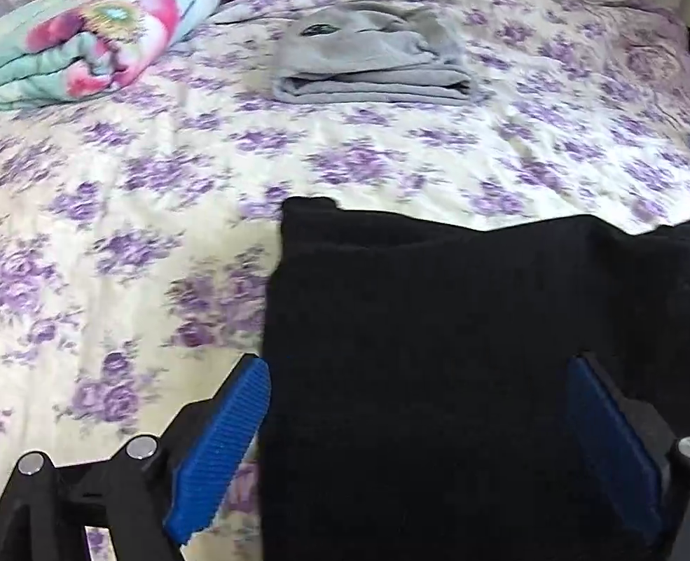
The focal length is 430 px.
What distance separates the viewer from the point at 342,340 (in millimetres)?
171

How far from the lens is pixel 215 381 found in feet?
0.63

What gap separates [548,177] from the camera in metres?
0.34

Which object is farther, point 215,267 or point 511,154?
point 511,154

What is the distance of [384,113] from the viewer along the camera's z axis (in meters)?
0.41

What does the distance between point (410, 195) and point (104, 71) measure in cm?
39.8

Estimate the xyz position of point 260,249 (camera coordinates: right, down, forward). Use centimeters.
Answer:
(-5.1, -1.8, 25.9)

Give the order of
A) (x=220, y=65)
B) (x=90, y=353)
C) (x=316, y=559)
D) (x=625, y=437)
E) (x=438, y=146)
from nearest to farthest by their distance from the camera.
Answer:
(x=625, y=437) < (x=316, y=559) < (x=90, y=353) < (x=438, y=146) < (x=220, y=65)

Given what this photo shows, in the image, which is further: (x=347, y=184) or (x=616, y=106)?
(x=616, y=106)

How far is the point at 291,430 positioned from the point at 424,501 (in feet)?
0.17

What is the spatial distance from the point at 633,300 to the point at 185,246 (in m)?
0.25

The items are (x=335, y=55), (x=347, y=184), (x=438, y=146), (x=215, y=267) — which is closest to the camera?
(x=215, y=267)

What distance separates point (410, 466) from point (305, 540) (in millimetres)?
46

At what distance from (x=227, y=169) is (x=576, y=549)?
1.071 ft

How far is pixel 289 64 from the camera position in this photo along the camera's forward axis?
42.5 cm

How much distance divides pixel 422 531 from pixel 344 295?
0.10m

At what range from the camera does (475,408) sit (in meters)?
0.15

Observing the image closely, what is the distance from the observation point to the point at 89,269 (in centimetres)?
23.7

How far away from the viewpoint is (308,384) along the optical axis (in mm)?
161

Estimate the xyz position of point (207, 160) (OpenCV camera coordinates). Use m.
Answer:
(-0.116, -0.096, 0.334)

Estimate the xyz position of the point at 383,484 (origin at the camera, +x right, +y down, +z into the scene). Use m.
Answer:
(0.011, 0.071, 0.138)

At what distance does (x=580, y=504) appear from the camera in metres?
0.12

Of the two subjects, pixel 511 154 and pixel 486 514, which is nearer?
pixel 486 514
